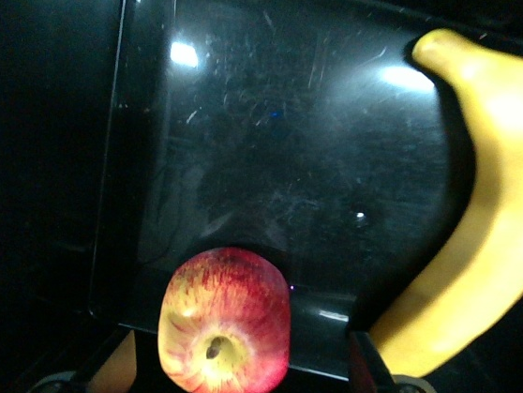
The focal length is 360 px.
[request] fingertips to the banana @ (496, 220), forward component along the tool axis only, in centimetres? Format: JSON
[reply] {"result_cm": 1.3}
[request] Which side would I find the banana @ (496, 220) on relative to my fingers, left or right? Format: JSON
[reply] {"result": "right"}
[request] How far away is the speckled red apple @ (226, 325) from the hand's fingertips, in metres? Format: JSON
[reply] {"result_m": 0.015}
